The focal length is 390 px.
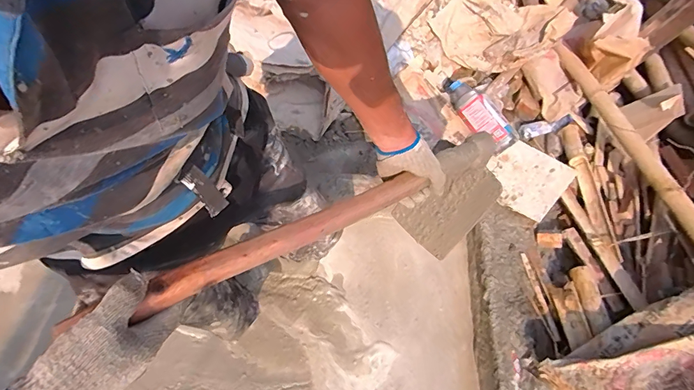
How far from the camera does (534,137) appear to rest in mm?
1526

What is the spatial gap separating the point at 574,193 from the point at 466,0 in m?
0.872

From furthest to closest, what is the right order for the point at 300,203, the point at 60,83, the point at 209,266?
the point at 300,203 → the point at 209,266 → the point at 60,83

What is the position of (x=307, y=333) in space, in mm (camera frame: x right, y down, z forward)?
(-108, 383, 1074)

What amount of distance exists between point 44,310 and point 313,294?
735mm

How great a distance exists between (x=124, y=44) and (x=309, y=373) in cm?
98.5

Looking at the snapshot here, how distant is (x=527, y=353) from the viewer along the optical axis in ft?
3.874

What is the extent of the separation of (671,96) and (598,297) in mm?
767

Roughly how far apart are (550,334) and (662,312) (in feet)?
0.972

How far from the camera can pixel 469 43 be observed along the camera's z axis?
1614mm

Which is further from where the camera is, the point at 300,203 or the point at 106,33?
the point at 300,203

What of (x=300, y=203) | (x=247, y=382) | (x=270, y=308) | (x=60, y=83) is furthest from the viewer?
(x=270, y=308)

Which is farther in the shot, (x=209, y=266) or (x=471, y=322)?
(x=471, y=322)

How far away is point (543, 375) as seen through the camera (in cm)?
106.8

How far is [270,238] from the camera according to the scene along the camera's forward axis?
0.477m

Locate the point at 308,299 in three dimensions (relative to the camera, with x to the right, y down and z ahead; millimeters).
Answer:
(-111, 302, 1120)

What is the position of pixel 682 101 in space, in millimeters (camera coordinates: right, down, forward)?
(1139, -320, 1322)

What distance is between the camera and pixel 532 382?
1128 mm

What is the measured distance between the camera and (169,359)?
1.022 meters

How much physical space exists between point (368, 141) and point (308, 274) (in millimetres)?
649

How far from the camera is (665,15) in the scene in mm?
1408

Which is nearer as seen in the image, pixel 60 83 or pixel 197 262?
pixel 60 83

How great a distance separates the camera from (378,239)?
3.868ft
